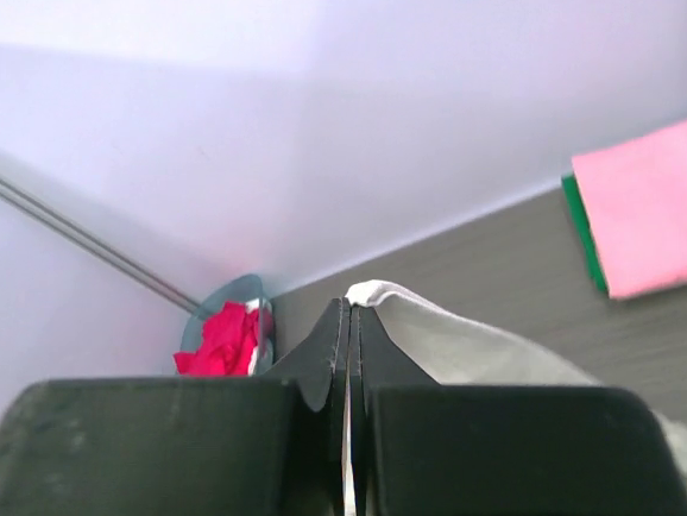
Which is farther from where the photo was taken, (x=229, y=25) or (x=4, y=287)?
(x=4, y=287)

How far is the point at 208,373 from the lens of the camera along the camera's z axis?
3.045 feet

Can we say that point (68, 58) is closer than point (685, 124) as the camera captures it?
No

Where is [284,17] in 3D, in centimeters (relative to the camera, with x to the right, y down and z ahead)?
(-8.0, -32.8, 62.8)

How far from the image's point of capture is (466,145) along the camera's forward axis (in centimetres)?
75.6

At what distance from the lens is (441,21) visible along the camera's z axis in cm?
61.1

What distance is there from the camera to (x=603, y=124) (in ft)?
2.294

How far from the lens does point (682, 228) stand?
544 mm

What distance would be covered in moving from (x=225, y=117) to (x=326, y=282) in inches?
16.52

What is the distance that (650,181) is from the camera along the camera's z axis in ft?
1.915

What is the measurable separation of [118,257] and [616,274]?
0.983 m

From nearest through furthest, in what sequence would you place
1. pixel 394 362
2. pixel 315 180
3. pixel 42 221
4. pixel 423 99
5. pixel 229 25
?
pixel 394 362 → pixel 229 25 → pixel 423 99 → pixel 315 180 → pixel 42 221

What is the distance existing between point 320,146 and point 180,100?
235 millimetres

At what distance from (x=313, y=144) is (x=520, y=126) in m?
0.337

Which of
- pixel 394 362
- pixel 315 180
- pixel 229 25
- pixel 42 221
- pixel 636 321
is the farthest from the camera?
pixel 42 221

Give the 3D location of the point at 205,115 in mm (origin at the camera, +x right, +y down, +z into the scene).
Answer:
(-227, -233, 766)

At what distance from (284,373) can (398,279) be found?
0.819 meters

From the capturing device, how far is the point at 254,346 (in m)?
0.942

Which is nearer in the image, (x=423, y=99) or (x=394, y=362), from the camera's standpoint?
(x=394, y=362)

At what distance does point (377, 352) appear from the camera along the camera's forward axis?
0.094 m

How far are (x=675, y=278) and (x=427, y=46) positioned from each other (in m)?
0.435

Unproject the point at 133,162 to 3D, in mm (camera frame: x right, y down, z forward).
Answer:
(-383, -175, 858)

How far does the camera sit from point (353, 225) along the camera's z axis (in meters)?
0.926
